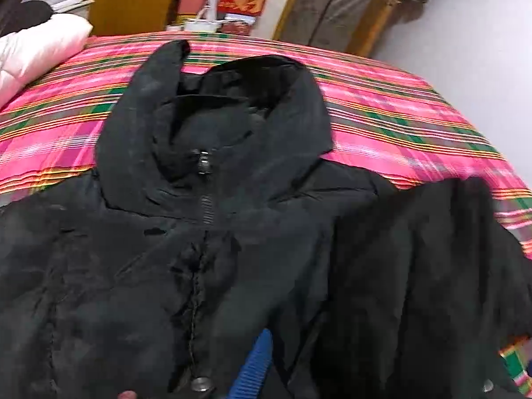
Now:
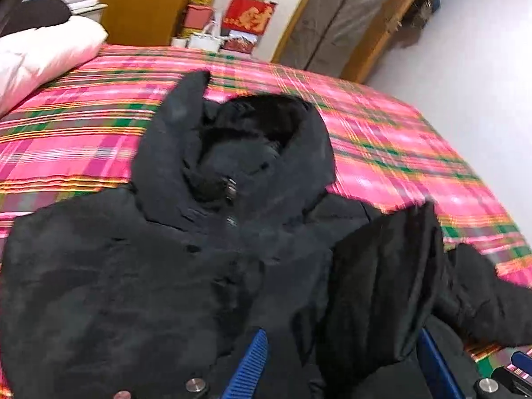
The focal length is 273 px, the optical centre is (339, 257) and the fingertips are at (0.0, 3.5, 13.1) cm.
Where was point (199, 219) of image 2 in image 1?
[168, 201]
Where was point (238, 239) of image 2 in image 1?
[214, 221]
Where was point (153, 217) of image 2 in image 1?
[115, 203]
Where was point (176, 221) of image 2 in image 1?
[140, 205]
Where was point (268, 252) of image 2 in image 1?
[249, 232]
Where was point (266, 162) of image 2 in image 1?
[249, 130]
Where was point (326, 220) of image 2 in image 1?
[323, 193]
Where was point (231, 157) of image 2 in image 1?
[209, 128]
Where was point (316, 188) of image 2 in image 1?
[310, 157]
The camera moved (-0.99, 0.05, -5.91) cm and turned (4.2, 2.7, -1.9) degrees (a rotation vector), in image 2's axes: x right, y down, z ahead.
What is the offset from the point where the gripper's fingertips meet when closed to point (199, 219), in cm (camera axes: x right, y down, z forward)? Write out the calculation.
In image 1: (168, 201)
Lens distortion: too large to triangulate
Depth by eye ≈ 24.9 cm
Right of the camera ≈ -14.3 cm
Down from the camera ≈ -3.9 cm
Offset = (right, down, depth) - fingertips = (-14.3, -3.9, 24.9) - (0.0, 3.5, 13.1) = (-14.3, -7.4, 11.8) cm
Between the fingers? no
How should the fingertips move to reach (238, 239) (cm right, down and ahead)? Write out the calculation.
In image 1: (214, 221)
Lens distortion: too large to triangulate
Depth by eye ≈ 25.8 cm
Right of the camera ≈ -10.0 cm
Down from the camera ≈ -1.7 cm
Offset = (right, down, depth) - fingertips = (-10.0, -1.7, 25.8) - (0.0, 3.5, 13.1) = (-10.0, -5.2, 12.7) cm
Between the fingers? no
